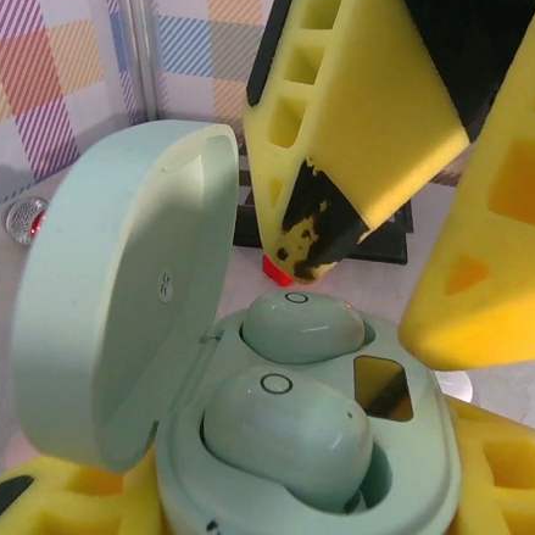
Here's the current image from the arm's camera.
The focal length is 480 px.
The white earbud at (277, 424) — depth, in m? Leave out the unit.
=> 0.054
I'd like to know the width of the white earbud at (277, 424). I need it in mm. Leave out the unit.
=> 13
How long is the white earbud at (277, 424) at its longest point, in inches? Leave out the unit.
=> 0.8
